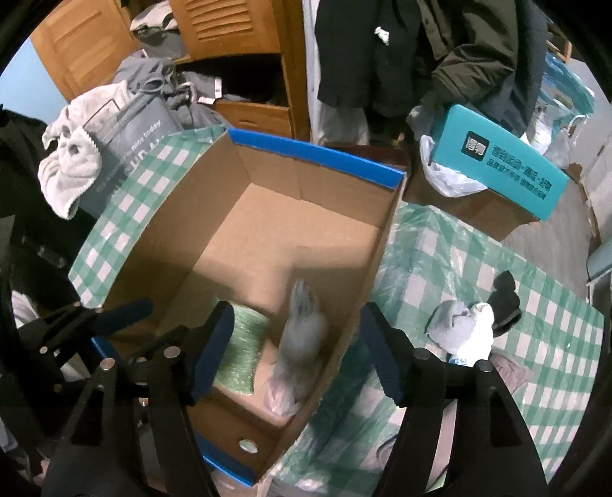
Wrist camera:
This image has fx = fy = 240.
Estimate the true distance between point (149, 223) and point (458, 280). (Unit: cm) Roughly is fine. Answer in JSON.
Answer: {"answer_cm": 38}
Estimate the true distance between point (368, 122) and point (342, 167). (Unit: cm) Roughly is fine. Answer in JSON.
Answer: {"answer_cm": 60}
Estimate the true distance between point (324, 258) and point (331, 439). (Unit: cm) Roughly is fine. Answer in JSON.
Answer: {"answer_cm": 22}
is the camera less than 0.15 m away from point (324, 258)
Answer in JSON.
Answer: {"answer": false}
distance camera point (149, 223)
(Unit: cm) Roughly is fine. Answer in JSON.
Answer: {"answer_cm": 22}
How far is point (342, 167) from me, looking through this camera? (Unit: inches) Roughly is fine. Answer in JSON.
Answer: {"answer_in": 9}
